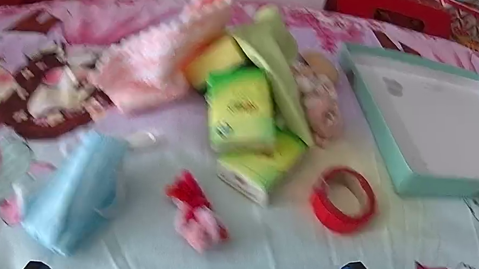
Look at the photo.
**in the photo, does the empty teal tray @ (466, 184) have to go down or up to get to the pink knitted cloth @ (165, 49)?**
up

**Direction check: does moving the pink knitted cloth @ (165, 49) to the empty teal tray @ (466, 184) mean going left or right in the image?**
right

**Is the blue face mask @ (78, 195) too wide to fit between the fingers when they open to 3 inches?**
No

